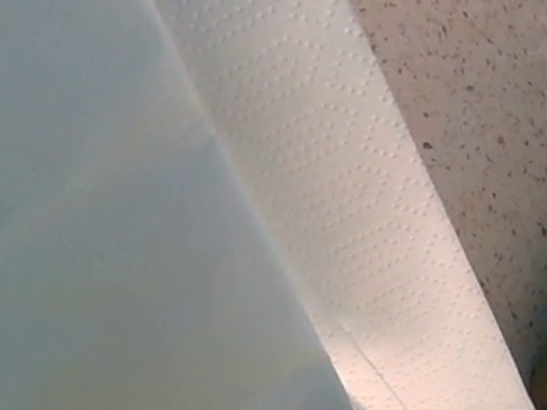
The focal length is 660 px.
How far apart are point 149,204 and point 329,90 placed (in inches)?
1.29

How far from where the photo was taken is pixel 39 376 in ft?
0.326

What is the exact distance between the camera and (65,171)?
0.100m

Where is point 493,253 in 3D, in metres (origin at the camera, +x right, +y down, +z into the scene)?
(0.079, 0.018, 0.239)

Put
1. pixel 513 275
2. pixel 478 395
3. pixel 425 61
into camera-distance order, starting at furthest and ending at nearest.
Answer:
pixel 513 275 > pixel 425 61 > pixel 478 395

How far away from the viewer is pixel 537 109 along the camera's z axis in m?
0.259

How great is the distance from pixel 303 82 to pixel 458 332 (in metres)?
0.054

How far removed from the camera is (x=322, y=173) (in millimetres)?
108

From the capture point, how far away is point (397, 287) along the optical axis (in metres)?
0.116

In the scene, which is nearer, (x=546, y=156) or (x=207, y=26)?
(x=207, y=26)

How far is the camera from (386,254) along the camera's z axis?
114 mm

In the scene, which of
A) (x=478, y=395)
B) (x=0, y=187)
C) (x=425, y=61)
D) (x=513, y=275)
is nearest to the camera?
(x=0, y=187)

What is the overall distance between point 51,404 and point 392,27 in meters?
0.161

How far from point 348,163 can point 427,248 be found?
21 millimetres

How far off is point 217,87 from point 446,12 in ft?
0.500

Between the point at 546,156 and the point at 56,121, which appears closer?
the point at 56,121

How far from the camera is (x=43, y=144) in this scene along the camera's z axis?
0.323ft

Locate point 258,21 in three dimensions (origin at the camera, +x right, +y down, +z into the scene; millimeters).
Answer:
(-2, -27, 98)

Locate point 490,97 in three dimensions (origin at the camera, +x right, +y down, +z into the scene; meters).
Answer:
(0.078, -0.038, 0.242)

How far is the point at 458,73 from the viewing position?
0.232 m

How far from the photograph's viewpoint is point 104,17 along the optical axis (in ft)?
0.318

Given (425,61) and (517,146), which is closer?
(425,61)
